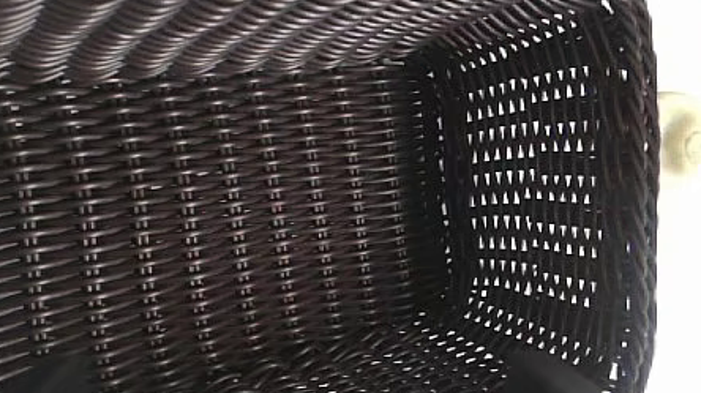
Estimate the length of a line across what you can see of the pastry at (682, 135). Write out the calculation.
Actual size: about 4.6 cm
Edge pixels: (682, 93), (682, 174)
Size in the image = 174 - 93 = 81 px
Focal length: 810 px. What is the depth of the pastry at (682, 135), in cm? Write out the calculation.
Depth = focal length * actual size / size in the image = 810 * 4.6 / 81 = 46.0 cm
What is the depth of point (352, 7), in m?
0.25
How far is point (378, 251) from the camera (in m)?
0.35
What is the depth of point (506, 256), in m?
0.35
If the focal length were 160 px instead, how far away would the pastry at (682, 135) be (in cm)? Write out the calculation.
Depth = focal length * actual size / size in the image = 160 * 4.6 / 81 = 9.1 cm
